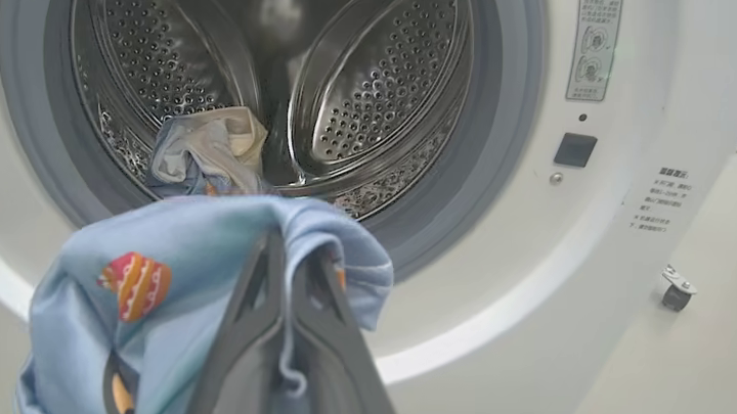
Depth to the grey gasket at (33, 50), please. Tell me briefly.
The estimated depth of the grey gasket at (33, 50) from the camera is 266 mm.

Give me the range from the camera to point (594, 6). Tell me briefly.
From where the picture was taken, point (594, 6) is about 310 mm away.

I'd like to know the distance between the grey gasket at (33, 50) and point (613, 184). Tell me briefly.
Going straight from the grey gasket at (33, 50) to point (613, 184) covers 383 mm.

Could you figure out which of point (595, 91) and point (317, 144) is farther away? Tell me briefly.
Given point (595, 91) and point (317, 144), the farther one from the lens is point (317, 144).

From the camera, how far is point (710, 29)? Tell me briefly.
The distance from the camera to point (710, 29) is 318 mm.

what depth is point (559, 56) at
Tell me briefly.
From the lens, point (559, 56) is about 327 mm away.

